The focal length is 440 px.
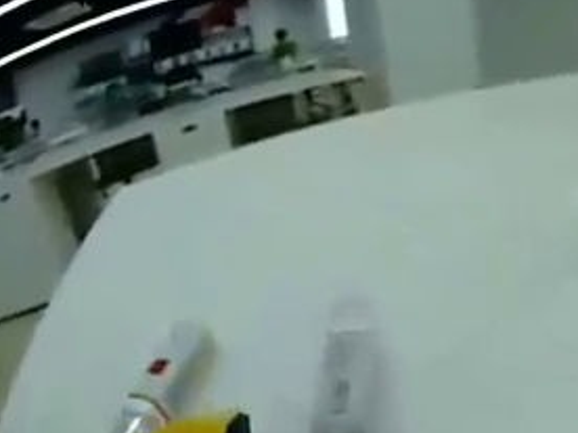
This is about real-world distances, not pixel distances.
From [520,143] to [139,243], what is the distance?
1.928ft

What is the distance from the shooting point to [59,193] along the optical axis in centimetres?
259.4

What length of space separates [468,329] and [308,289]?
0.15 meters

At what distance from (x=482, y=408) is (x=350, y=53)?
3.32 m

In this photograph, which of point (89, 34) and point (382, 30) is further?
point (89, 34)

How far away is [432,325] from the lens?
0.949 feet

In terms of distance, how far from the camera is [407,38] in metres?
2.67

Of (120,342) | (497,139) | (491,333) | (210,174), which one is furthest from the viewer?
(210,174)

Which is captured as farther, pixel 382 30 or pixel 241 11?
pixel 241 11

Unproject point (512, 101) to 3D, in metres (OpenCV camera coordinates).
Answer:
(0.494, -0.268, 0.892)

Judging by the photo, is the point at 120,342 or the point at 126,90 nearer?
the point at 120,342

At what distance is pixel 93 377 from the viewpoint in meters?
0.34

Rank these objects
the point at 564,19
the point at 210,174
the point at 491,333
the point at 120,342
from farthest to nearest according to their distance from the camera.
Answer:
the point at 564,19 > the point at 210,174 > the point at 120,342 > the point at 491,333

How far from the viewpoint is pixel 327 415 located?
0.21 m

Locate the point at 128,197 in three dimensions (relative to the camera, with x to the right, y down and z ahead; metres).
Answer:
(-0.344, -0.037, 0.896)

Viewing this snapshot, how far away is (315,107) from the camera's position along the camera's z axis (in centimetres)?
345.5

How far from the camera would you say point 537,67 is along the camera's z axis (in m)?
3.07

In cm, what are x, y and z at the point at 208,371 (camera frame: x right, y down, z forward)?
(-6.5, 11.1, 31.3)

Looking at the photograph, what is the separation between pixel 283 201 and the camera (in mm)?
608

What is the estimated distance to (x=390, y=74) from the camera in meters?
2.74

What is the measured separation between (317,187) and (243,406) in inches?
15.84

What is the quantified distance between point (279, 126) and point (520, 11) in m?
2.21

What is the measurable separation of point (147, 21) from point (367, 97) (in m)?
3.32
